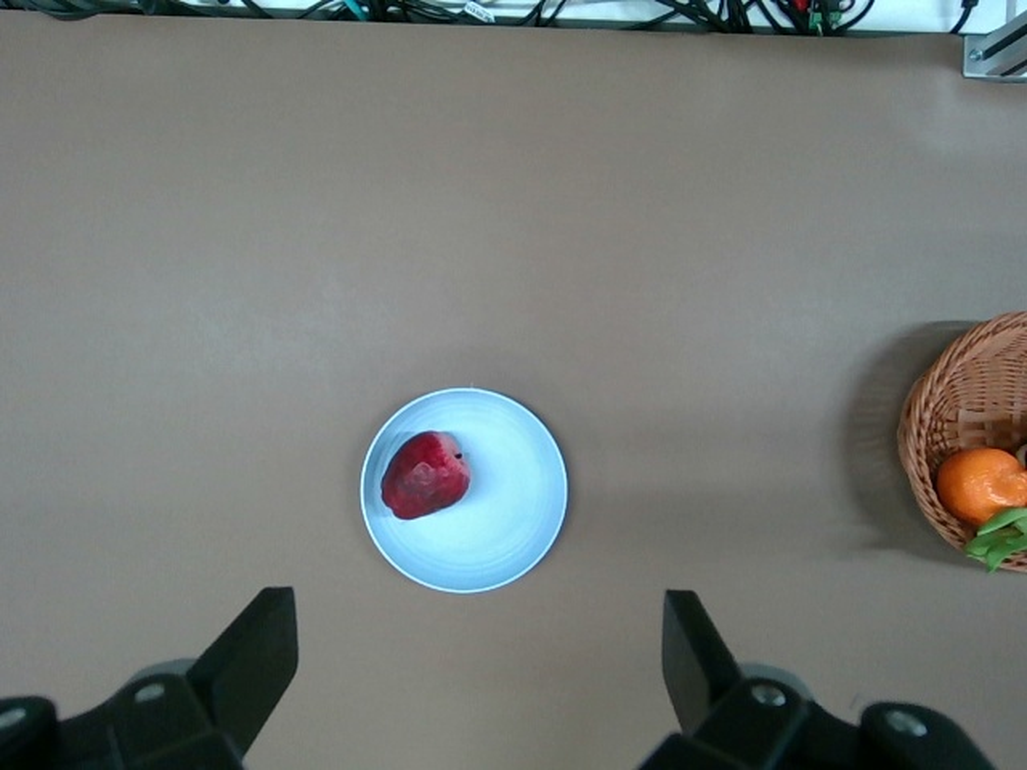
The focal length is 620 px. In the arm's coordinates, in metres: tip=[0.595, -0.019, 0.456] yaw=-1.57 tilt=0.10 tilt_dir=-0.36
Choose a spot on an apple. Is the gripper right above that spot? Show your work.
Apple: pixel (426, 474)
Going straight down, the gripper lands at: (493, 459)
Gap right in the image ≈ -0.058 m
Gap up in the image ≈ -0.005 m
Image right, in the arm's axes = (cos(yaw), sin(yaw)) = (cos(-1.57), sin(-1.57)) = (0.001, -1.000)
Image up, in the arm's axes = (-sin(yaw), cos(yaw)) = (1.000, 0.001)
Move = gap right · image right + gap up · image up = -0.058 · (0.001, -1.000) + (-0.005) · (1.000, 0.001) = (-0.005, 0.058) m
Goal = tip + move = (0.595, -0.019) + (-0.005, 0.058) = (0.590, 0.039) m
Distance to move = √((-0.005)² + 0.058²) = 0.058 m
Lined up (within 0.02 m)? 0.058 ≥ 0.02, so no
